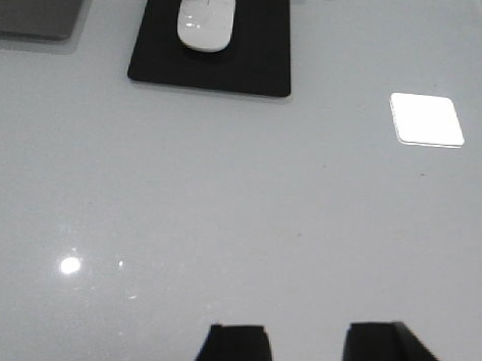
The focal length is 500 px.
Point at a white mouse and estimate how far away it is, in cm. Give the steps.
Pixel: (205, 18)
Opposite edges: (177, 22), (232, 22)
Size in pixels = 232 - 177 = 55 px
Actual size ≈ 5.8 cm
Depth = focal length * actual size / size in pixels = 500 * 5.8 / 55 = 52.7 cm
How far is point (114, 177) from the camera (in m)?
0.43
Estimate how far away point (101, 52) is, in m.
0.52
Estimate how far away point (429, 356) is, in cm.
9.7
